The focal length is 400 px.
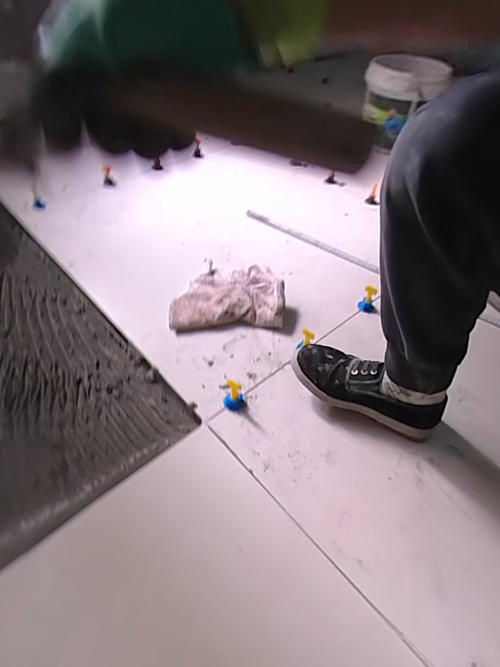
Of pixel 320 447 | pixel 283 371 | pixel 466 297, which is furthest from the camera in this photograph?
pixel 283 371

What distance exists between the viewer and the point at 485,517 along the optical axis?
54.1 cm

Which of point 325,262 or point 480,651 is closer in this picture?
point 480,651

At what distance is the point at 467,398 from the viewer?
0.67 metres

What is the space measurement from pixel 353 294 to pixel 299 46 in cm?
63.6

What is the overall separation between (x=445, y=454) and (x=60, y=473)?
56.3 cm

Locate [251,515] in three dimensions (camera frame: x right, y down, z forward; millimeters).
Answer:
(2, 243, 529)

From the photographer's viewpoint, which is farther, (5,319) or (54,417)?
(5,319)

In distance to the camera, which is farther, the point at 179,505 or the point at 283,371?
the point at 283,371

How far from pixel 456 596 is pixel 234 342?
1.575 ft

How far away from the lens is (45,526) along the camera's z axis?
1.635 ft

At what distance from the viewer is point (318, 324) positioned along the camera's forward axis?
78.7 cm

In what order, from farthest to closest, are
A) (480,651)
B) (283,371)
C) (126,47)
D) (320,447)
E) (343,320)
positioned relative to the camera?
(343,320) > (283,371) > (320,447) > (480,651) > (126,47)

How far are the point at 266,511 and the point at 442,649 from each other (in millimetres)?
240

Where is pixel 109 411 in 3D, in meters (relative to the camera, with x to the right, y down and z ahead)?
(-0.224, 0.125, 0.631)

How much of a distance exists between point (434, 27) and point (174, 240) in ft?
2.39

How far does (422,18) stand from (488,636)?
1.970 feet

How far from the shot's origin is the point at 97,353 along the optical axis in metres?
0.71

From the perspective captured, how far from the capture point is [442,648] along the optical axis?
1.444 feet

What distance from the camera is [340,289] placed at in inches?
33.28

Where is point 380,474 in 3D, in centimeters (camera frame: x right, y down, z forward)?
(18.9, 20.5, 57.3)

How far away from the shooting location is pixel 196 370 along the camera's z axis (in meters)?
0.68

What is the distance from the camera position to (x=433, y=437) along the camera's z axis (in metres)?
0.61
